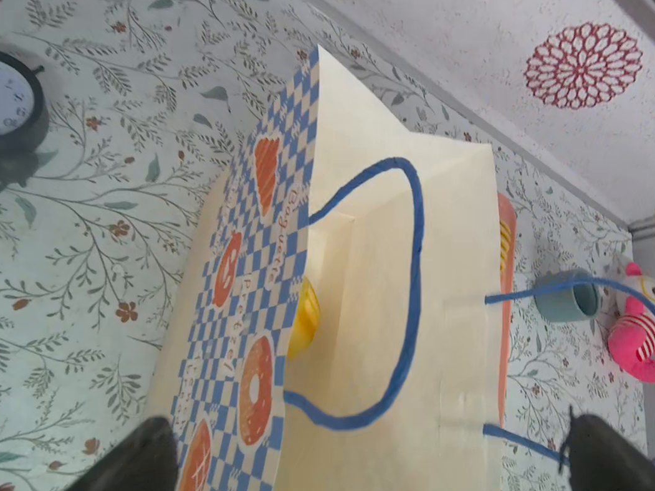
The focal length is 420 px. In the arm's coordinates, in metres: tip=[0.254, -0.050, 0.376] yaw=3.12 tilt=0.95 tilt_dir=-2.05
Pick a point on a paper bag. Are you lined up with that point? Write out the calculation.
Paper bag: pixel (397, 485)
Going straight down, the gripper lands at: (204, 398)
Error right in the picture: about 0.127 m
Error up in the picture: about -0.055 m
Picture right, in the arm's axes = (cos(yaw), sin(yaw)) = (cos(3.12), sin(3.12)) = (-1.000, 0.022)
Picture up, in the arm's axes = (-sin(yaw), cos(yaw)) = (-0.022, -1.000)
Move = error right * picture right + error up * picture up = 0.127 * (-1.000, 0.022) + (-0.055) * (-0.022, -1.000) = (-0.126, 0.058) m
New position = tip + move = (0.254, -0.050) + (-0.126, 0.058) = (0.128, 0.008) m
Length of the move = sqrt((-0.126)^2 + 0.058^2) = 0.139 m
Lined up (within 0.02 m)? 0.139 >= 0.02, so no
